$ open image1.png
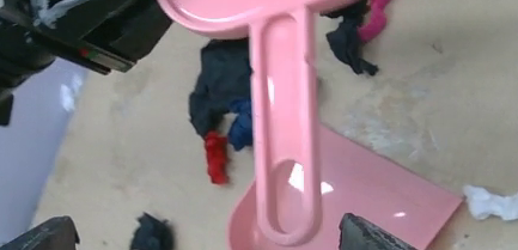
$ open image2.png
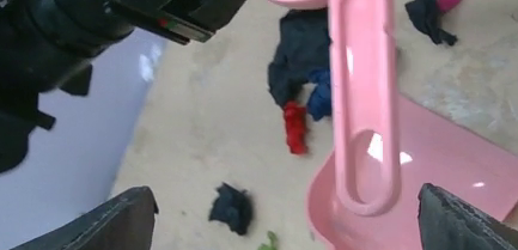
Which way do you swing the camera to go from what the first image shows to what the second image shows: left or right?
left
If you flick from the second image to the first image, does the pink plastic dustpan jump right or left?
left
